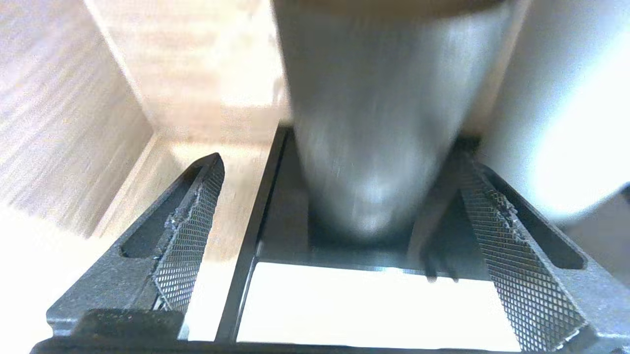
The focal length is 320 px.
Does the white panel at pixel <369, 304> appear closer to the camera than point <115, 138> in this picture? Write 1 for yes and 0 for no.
1
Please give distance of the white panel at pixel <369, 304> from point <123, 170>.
Roughly 19.8 centimeters.
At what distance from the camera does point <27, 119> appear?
About 15.9 centimeters from the camera.
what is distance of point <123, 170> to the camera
That's 23.4 centimeters.
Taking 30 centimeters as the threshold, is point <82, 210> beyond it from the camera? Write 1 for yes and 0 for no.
0
